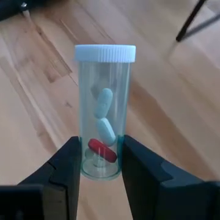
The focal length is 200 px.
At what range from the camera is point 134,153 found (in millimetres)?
84

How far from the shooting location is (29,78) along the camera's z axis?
1.083ft

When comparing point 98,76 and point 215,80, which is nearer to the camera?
point 98,76

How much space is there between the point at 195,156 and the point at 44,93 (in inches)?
10.08

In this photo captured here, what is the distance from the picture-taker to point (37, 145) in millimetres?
290

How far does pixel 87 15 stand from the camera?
39.7cm

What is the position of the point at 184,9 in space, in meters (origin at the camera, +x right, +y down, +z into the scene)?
(0.150, -0.205, 0.426)

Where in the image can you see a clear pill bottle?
[104,110]

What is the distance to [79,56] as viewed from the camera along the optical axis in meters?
0.088

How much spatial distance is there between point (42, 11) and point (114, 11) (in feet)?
0.481

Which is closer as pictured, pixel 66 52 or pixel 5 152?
pixel 5 152

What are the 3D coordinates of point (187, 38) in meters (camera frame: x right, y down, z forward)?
(0.146, -0.137, 0.399)

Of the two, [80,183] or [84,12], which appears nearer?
[80,183]

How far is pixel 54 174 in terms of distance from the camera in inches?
2.48

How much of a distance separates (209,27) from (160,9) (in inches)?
3.97

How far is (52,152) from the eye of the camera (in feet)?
0.947

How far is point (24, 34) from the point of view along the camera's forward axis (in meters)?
0.364

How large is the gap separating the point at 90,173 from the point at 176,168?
0.043 m
